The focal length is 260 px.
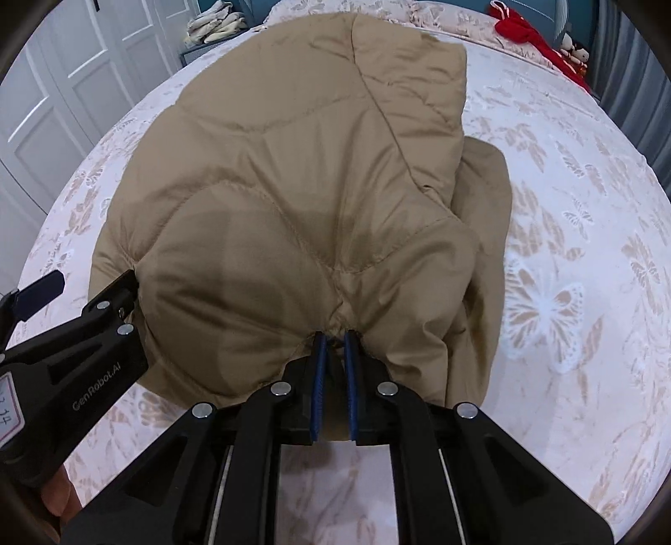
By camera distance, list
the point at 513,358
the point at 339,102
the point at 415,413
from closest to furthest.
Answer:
the point at 415,413, the point at 339,102, the point at 513,358

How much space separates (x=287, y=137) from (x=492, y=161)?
18.4 centimetres

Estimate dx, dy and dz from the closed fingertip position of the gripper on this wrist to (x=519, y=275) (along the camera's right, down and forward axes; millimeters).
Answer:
(145, -33, 38)

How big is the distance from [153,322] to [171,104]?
0.544 metres

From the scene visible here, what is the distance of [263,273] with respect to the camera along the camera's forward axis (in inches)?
4.03

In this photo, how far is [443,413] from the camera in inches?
2.65

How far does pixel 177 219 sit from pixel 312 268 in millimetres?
68

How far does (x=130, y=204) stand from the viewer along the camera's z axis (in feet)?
0.371

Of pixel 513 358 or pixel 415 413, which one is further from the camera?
pixel 513 358

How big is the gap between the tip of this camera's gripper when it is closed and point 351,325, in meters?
0.024

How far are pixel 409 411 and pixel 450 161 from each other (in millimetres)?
109

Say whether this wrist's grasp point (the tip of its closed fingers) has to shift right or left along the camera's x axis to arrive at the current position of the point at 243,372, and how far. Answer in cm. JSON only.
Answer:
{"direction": "left", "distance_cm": 4.1}

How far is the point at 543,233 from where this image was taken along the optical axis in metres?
0.184

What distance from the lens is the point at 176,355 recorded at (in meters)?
0.102

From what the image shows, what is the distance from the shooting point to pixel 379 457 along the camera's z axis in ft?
0.401

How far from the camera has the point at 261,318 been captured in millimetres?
103

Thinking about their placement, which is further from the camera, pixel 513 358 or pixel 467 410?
pixel 513 358

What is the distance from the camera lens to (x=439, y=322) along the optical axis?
3.22 inches

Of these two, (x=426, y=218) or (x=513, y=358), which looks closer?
(x=426, y=218)

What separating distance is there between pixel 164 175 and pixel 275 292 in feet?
0.299

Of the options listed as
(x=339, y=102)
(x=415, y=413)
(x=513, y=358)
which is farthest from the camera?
(x=513, y=358)

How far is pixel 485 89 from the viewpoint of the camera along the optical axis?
1.094ft

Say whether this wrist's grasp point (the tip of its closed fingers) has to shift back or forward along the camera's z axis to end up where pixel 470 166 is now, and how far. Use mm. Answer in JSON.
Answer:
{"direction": "forward", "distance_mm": 56}

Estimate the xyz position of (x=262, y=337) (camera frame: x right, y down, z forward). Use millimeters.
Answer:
(-30, 27, 102)

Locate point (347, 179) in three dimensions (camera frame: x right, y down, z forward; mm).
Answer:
(5, -41, 109)

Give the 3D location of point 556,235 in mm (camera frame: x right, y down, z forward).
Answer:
(216, -36, 182)
